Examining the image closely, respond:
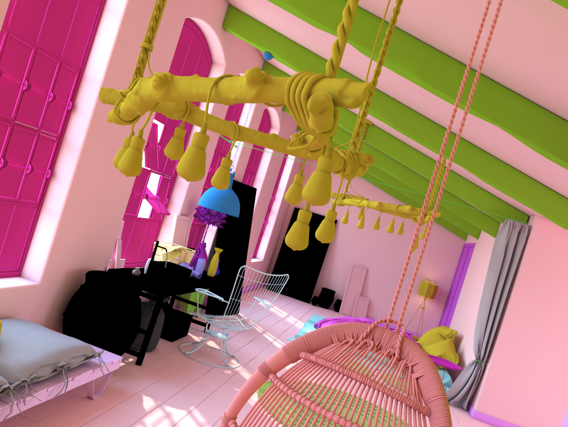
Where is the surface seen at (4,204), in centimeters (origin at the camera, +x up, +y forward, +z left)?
(7, 425, 216)

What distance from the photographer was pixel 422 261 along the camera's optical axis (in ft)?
44.5

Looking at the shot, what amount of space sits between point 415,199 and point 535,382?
17.1 feet

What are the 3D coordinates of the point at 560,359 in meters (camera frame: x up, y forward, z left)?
(-1.97, 7.32, -3.73)

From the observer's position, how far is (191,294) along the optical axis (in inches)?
311

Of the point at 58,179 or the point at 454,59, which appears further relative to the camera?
the point at 58,179

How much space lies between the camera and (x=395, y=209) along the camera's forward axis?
23.8ft

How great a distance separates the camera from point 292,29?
6075 millimetres

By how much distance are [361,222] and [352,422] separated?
6.16 metres

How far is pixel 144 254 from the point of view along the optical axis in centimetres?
703

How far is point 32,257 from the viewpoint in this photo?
466cm

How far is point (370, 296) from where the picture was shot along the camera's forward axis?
13.7 metres

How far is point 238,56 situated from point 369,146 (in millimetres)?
3666

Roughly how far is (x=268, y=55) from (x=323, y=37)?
1093mm

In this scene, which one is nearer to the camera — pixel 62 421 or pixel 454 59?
pixel 62 421

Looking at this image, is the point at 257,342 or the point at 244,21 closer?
the point at 244,21

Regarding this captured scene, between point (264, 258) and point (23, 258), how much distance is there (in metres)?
8.89

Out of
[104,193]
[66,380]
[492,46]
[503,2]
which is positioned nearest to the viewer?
[503,2]

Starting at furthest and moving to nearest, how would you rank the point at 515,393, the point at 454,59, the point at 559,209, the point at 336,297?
the point at 336,297 → the point at 515,393 → the point at 559,209 → the point at 454,59

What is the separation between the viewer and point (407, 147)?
8188 millimetres

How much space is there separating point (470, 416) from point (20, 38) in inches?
277

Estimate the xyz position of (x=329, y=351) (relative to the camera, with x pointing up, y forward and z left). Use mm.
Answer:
(-453, 1794, -150)

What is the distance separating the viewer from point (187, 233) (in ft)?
24.3
